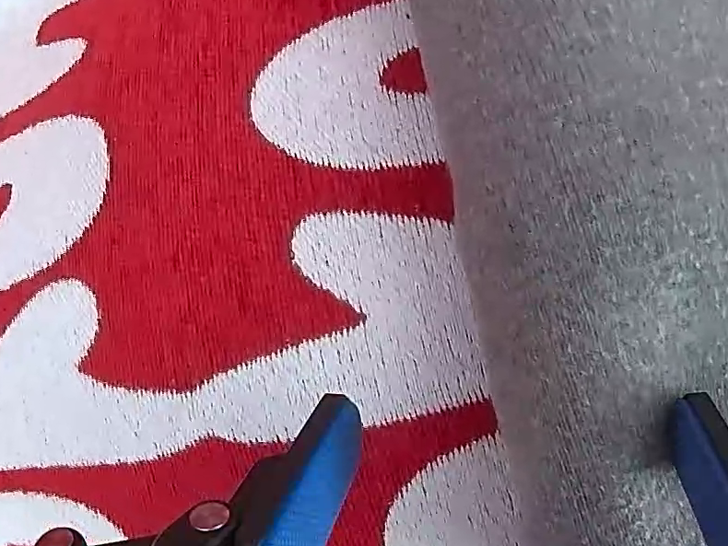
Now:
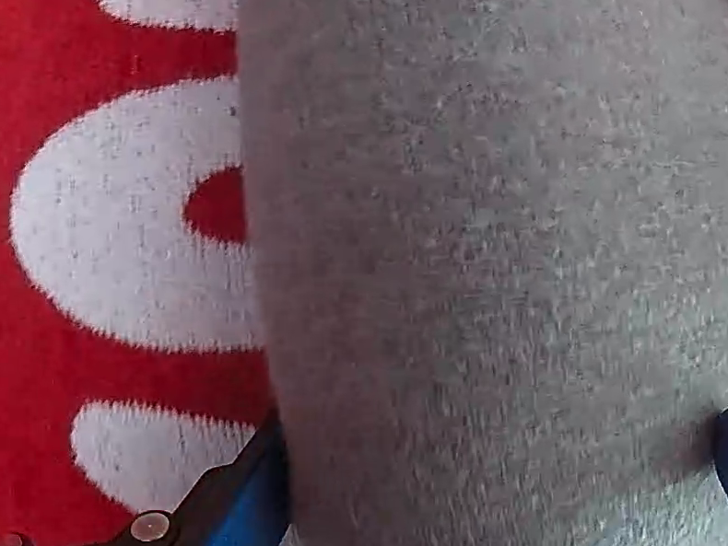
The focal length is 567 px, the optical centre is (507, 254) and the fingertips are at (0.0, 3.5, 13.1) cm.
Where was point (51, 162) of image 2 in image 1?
[279, 69]
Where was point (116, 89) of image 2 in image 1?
[321, 19]
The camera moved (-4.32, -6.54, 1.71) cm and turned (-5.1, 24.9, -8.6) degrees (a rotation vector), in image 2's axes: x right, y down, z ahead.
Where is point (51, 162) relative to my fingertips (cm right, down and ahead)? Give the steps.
Same point in image 1: (279, 69)
Lens distortion: large, but it mostly cancels out here
Corrected for the turn = (279, 69) rotated by (5.1, -24.9, 8.6) degrees = (-64, -135)
Disparity in y = -135 − 162 = -297 px
Pixels from centre = -135 − 254 = -389 px
Depth = (focal length × move down − pixels from centre × move ahead) / disparity = (567 × (-6.54) − (-389) × 1.71) / (-297) = (-3708.18 − (-665.19)) / (-297) = -3042.99 / (-297) = 10.2 cm
Right of the camera ≈ -11.0 cm
Down from the camera ≈ -2.2 cm
Offset = (right, down, depth) − fingertips = (-11.0, -2.2, 10.2) − (0.0, 3.5, 13.1) = (-11.0, -5.7, -2.9) cm
Between the fingers? no
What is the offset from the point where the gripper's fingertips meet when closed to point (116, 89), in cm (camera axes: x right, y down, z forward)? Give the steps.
Same point in image 1: (321, 19)
Lens distortion: large, but it mostly cancels out here
Corrected for the turn = (321, 19) rotated by (5.1, -24.9, 8.6) degrees = (19, -180)
Disparity in y = -180 − 89 = -269 px
Pixels from centre = -180 − 254 = -434 px
Depth = (focal length × move down − pixels from centre × move ahead) / disparity = (567 × (-6.54) − (-434) × 1.71) / (-269) = (-3708.18 − (-742.14)) / (-269) = -2966.04 / (-269) = 11.0 cm
Right of the camera ≈ -9.6 cm
Down from the camera ≈ -4.0 cm
Offset = (right, down, depth) − fingertips = (-9.6, -4.0, 11.0) − (0.0, 3.5, 13.1) = (-9.6, -7.5, -2.1) cm
Between the fingers? no
